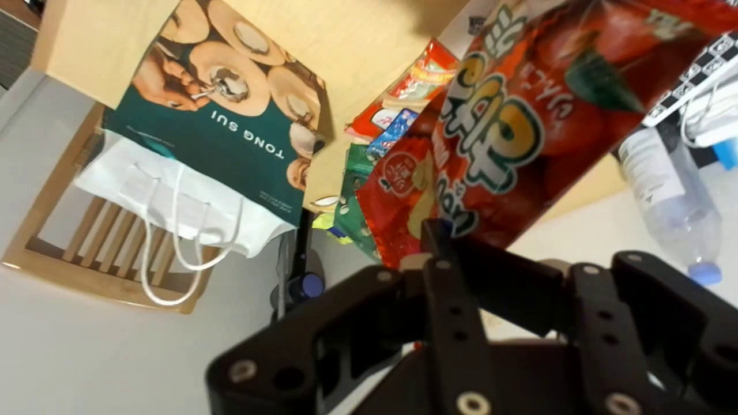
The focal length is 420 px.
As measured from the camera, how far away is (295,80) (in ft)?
1.94

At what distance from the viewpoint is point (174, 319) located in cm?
130.3

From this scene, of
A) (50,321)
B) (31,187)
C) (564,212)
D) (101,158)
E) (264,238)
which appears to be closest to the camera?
(101,158)

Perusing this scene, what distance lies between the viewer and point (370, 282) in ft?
0.38

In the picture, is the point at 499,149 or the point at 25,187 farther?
the point at 25,187

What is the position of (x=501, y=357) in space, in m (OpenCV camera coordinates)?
(0.028, 0.032, 0.092)

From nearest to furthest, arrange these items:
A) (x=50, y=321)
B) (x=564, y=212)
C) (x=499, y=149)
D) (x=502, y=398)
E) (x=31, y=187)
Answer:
1. (x=502, y=398)
2. (x=499, y=149)
3. (x=564, y=212)
4. (x=50, y=321)
5. (x=31, y=187)

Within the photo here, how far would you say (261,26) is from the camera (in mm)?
573

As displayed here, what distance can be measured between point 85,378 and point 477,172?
1.34 m

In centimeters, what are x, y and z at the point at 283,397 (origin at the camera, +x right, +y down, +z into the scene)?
(-1.8, 3.8, 8.6)

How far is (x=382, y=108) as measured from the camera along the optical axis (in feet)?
2.15

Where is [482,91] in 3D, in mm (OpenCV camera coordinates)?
(40, -42, 152)

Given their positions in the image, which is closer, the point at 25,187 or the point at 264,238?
the point at 264,238

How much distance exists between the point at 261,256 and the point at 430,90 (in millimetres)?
1132

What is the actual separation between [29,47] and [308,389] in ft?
7.02

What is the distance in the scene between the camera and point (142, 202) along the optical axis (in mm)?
485

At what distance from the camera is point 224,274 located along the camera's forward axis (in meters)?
1.45

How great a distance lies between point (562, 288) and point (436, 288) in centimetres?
3.8

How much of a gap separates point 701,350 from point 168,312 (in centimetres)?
139.1

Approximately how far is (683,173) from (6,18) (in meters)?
2.11

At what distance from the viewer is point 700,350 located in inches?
3.63

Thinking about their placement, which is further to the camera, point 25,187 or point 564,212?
point 25,187

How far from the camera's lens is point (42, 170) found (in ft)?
4.06
